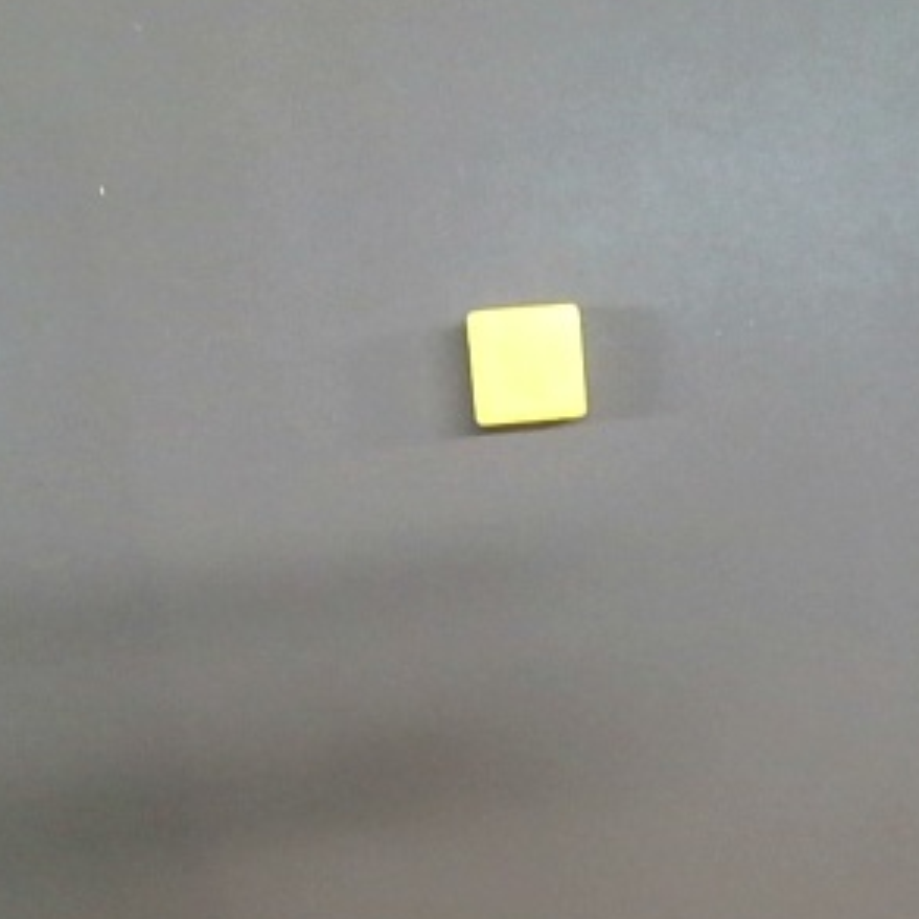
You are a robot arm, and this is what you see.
[request] Judging by the image, how wide do you think the yellow block at pixel (528, 352) is? Answer in a sentence.
[reply] The yellow block at pixel (528, 352) is roughly 4.9 cm across.
[request] What is the depth value of the yellow block at pixel (528, 352)? Answer in a sentence.
[reply] The range from the camera to the yellow block at pixel (528, 352) is 54.4 cm.
